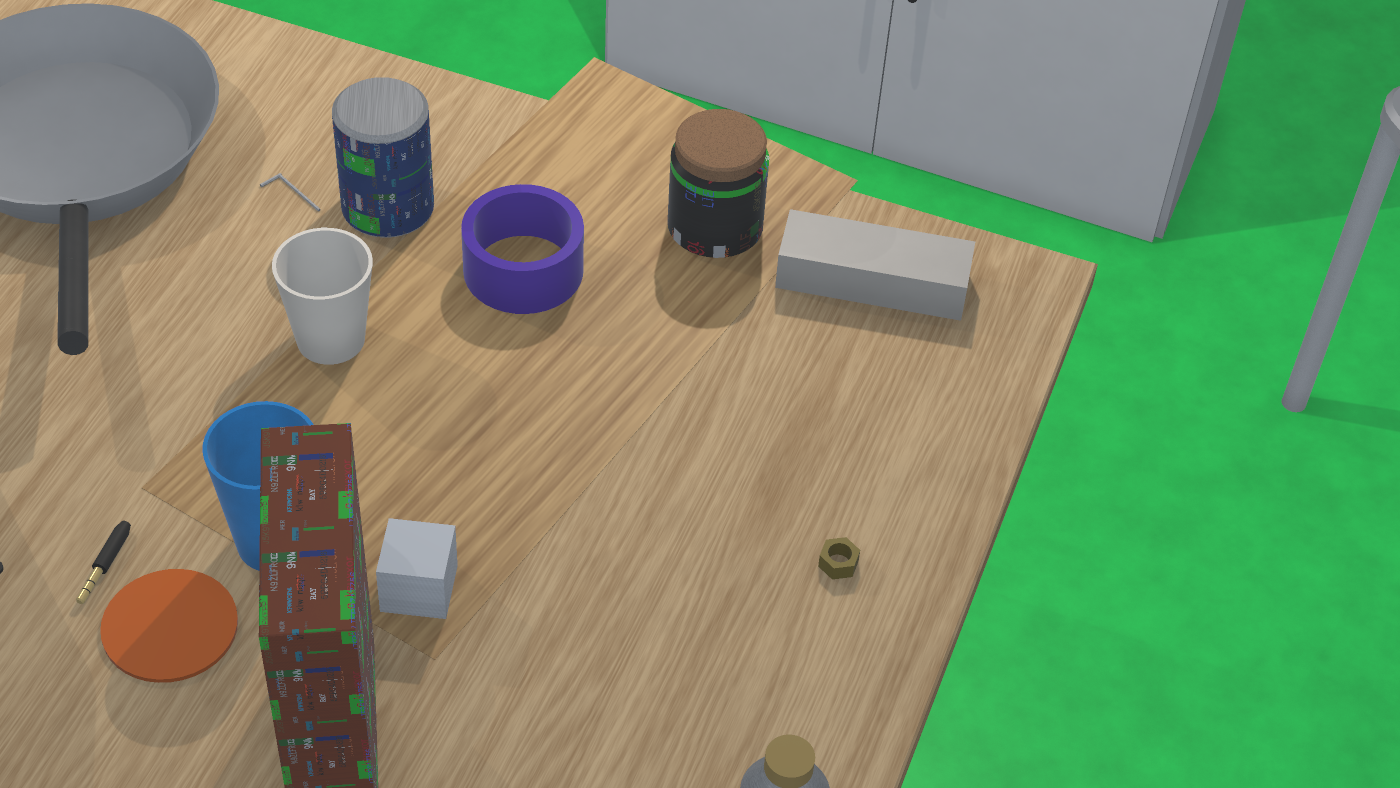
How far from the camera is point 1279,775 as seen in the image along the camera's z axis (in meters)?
2.339

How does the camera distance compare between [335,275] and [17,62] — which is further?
[17,62]

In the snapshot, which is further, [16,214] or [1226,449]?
[1226,449]

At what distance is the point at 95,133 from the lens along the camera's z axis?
190.0cm

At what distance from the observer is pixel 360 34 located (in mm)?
3016

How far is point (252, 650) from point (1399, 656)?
1.355m

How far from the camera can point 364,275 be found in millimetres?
1699

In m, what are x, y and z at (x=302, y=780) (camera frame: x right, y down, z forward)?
(-0.244, 0.238, 1.425)

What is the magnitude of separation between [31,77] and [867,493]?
0.800m

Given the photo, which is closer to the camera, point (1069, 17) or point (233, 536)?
point (233, 536)

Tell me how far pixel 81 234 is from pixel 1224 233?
1556mm

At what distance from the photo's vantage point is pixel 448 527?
1.598m

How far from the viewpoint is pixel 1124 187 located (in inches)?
109.52

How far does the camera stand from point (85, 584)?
1.600 meters

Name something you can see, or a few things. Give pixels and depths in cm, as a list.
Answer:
- block (874, 264): 179.5 cm
- coaster (169, 625): 158.6 cm

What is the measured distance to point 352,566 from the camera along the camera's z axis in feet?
4.402

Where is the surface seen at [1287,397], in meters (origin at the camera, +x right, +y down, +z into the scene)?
(0.672, 0.004, 2.651)

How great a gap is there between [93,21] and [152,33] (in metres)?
0.053
